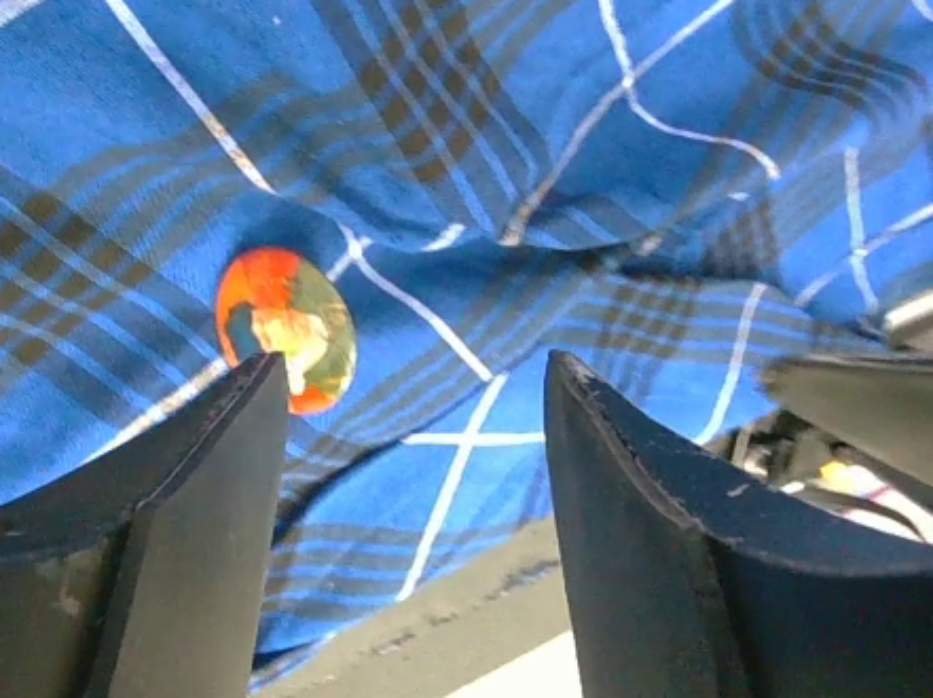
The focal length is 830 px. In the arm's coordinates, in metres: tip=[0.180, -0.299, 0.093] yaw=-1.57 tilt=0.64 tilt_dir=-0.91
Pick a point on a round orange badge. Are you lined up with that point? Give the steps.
Round orange badge: pixel (276, 305)
Where the gripper would land if it went straight down: (262, 220)
Gap right in the picture ≈ -0.003 m
Gap up in the picture ≈ -0.018 m
Picture right, in the arm's axes = (cos(yaw), sin(yaw)) = (cos(-1.57), sin(-1.57)) = (0.001, -1.000)
Picture up, in the arm's axes = (-sin(yaw), cos(yaw)) = (1.000, 0.001)
Move = gap right × picture right + gap up × picture up = -0.003 × (0.001, -1.000) + (-0.018) × (1.000, 0.001) = (-0.018, 0.003) m
New position = tip + move = (0.180, -0.299) + (-0.018, 0.003) = (0.162, -0.296) m
Distance to move = √((-0.018)² + 0.003²) = 0.018 m
Lined up (within 0.02 m)? 0.018 < 0.02, so yes
